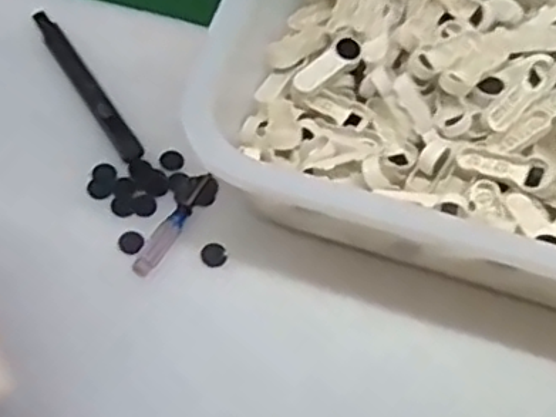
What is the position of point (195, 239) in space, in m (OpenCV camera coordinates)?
(-0.048, 0.018, 0.449)

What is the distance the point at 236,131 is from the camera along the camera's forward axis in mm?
458

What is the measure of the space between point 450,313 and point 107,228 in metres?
0.21

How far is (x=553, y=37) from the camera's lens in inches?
19.27

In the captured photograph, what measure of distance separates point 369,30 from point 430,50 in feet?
0.12

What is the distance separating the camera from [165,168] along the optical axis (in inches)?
18.81

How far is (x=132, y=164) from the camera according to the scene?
0.47 m

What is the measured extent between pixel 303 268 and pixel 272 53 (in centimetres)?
13.0

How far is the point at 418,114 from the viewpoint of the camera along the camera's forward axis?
0.46 metres

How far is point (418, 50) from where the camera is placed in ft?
1.54

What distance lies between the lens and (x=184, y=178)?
475mm

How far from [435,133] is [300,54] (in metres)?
0.09

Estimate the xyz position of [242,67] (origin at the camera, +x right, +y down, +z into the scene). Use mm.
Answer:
(-21, -80, 453)

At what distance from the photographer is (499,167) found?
0.45m

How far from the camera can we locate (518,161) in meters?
0.45

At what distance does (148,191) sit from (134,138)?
0.04m

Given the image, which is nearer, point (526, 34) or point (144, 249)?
point (144, 249)

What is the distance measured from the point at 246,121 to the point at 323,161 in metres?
0.06

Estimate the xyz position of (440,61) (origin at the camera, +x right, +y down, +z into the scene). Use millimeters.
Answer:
(91, -83, 470)
